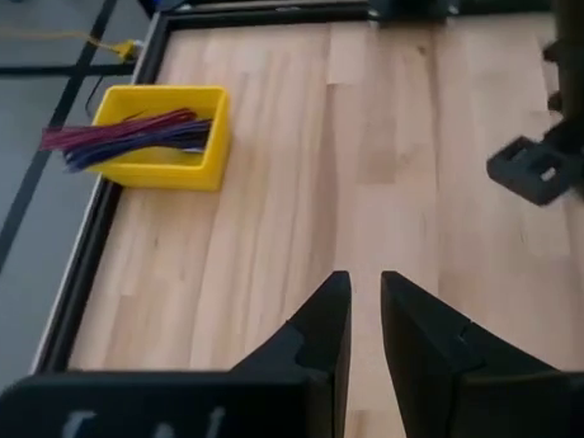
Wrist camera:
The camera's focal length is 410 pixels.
how far ahead of the gripper tips is the yellow bin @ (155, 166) along its axis
Answer in a sentence.
=> In the gripper's forward direction, the gap from the tips to the yellow bin measures 33.4 cm.
Sideways adjustment for the yellow bin? Answer in a sentence.
=> Measured sideways from the fingers, the position of the yellow bin is 19.7 cm left.
